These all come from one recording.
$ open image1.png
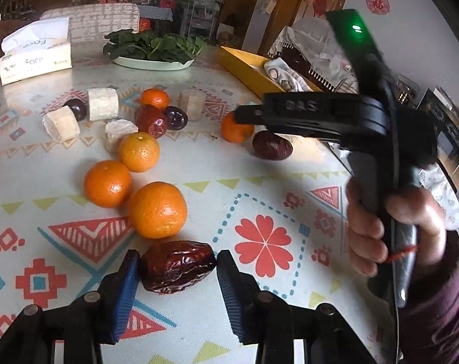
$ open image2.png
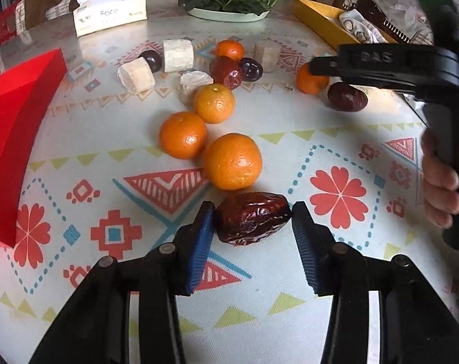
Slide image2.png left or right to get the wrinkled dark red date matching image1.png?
Left
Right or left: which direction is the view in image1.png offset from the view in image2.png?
Right
